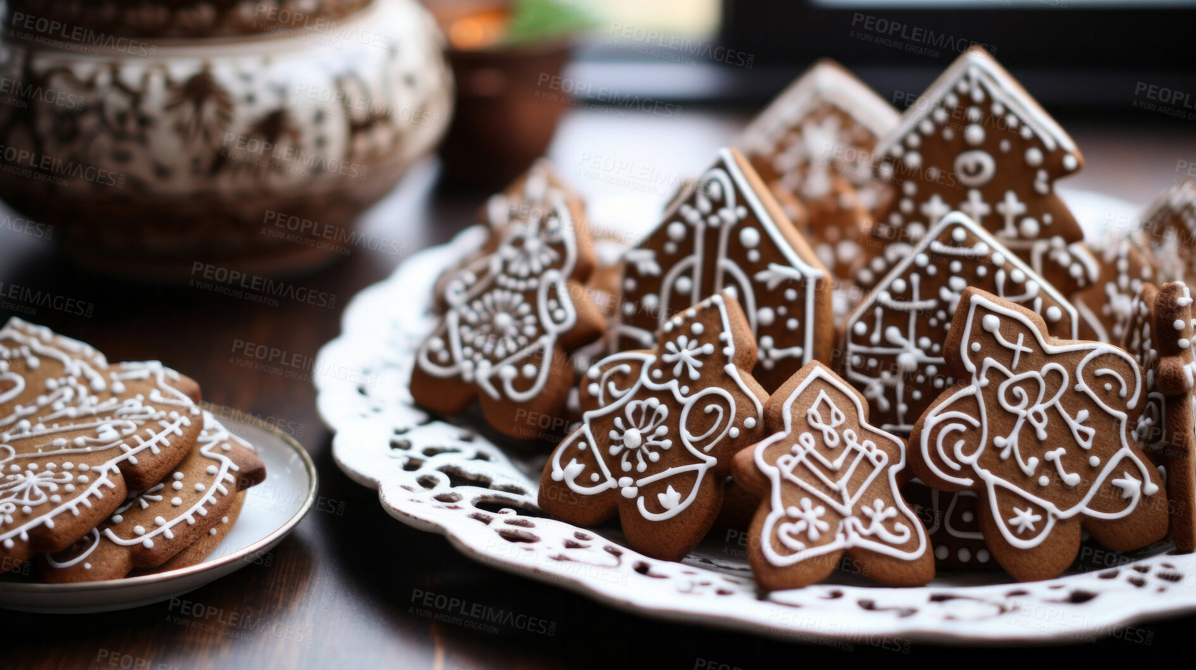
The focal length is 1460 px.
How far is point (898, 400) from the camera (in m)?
0.453
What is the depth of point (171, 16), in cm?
53.4
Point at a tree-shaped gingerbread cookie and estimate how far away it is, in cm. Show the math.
Pixel: (1041, 438)
Edge pixels: (959, 300), (1112, 548)
Apparent span = √((1112 − 959)² + (548 − 300)²) = 291 px
Physical span ≈ 8.3 cm
Distance from the camera = focal length × physical span ÷ apparent span = 1460 × 8.3 ÷ 291 = 41.6 cm
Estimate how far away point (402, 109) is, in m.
0.583
